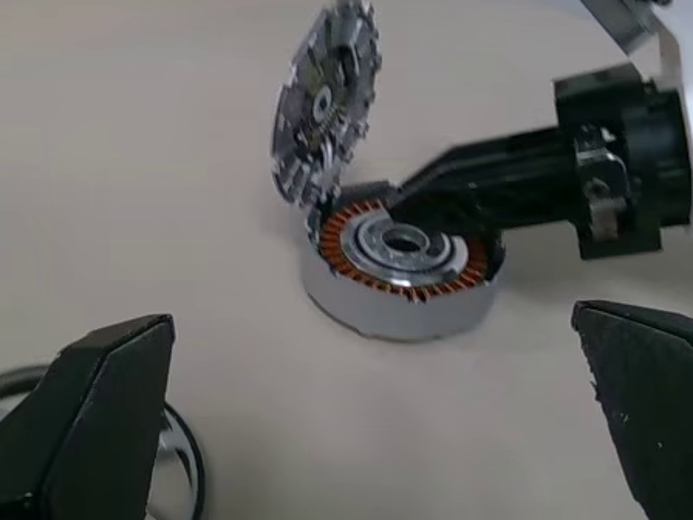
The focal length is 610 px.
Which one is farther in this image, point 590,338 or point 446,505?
point 446,505

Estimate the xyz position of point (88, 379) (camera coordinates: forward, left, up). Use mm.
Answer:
(71, 31, -14)

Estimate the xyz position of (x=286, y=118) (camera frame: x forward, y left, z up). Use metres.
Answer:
(0.224, 0.022, 0.052)

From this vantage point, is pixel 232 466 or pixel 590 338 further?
pixel 232 466

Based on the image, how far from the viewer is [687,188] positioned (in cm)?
20.4

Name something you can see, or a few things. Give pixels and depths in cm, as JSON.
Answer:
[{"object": "rotor", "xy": [328, 101], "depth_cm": 24.8}]

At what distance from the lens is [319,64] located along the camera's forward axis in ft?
0.76

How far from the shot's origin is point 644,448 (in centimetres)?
8.6

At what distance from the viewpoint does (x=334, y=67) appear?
24.3cm

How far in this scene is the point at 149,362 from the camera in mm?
90

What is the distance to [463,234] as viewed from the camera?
0.803 feet

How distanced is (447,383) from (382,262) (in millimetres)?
54

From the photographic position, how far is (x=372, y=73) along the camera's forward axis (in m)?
0.27

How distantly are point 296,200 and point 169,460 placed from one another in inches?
4.45

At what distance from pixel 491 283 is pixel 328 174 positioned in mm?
83

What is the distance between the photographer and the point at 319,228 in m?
0.26

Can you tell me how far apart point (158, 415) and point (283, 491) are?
0.10 m

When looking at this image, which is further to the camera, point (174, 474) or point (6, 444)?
point (174, 474)
